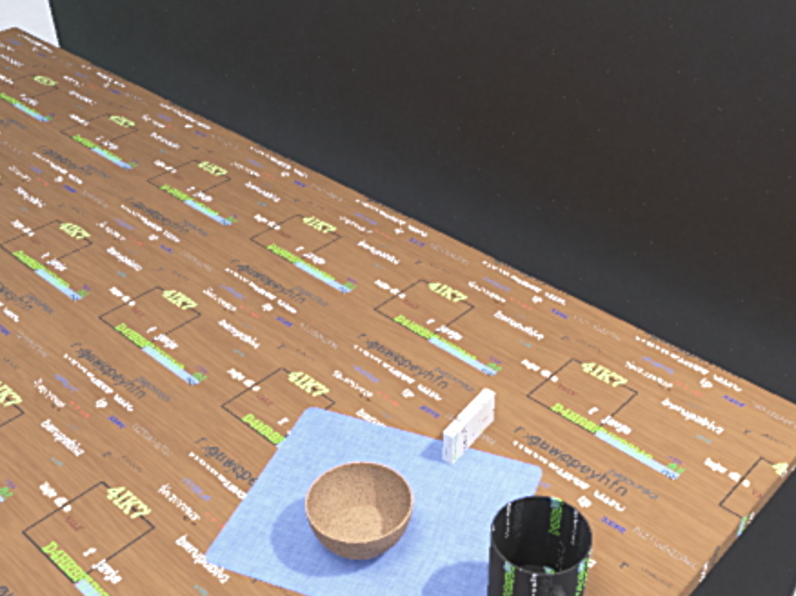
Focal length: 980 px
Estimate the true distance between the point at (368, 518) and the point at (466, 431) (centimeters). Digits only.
13.2
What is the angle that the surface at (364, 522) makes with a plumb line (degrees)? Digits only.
90
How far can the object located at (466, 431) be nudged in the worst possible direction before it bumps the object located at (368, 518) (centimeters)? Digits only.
7.4
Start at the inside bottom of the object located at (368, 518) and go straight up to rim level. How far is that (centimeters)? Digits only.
4.1
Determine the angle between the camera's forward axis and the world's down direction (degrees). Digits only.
54
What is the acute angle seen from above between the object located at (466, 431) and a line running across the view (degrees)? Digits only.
54
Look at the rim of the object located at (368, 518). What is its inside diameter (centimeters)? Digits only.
9.0
